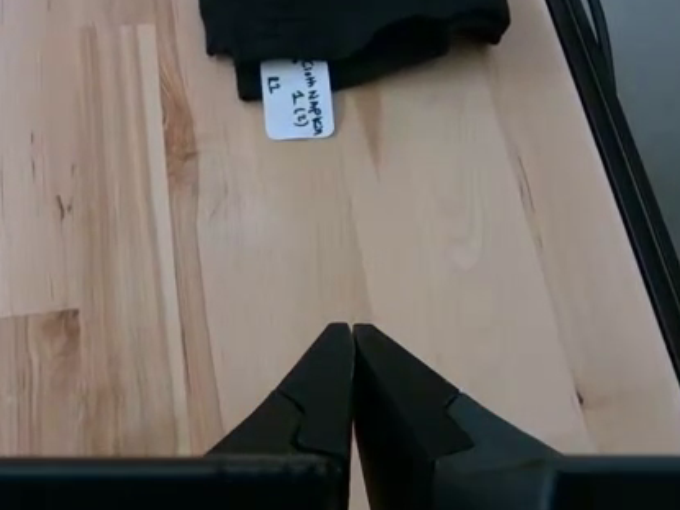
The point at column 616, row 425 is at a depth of 25 centimeters.
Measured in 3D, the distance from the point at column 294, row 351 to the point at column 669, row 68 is 154 centimeters.
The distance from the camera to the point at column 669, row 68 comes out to 140 centimeters.
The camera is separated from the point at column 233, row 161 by 26 centimeters.
